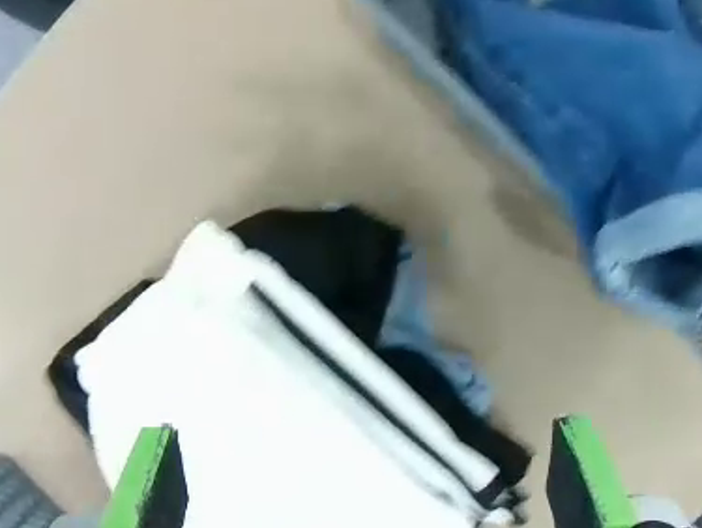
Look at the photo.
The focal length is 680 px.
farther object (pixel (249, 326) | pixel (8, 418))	Pixel (8, 418).
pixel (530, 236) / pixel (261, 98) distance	19.4 centimeters.
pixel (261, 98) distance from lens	41.6 centimeters.
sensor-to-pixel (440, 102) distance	41.2 centimeters.
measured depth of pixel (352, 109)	41.5 centimeters.
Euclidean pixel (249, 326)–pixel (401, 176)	14.6 centimeters.
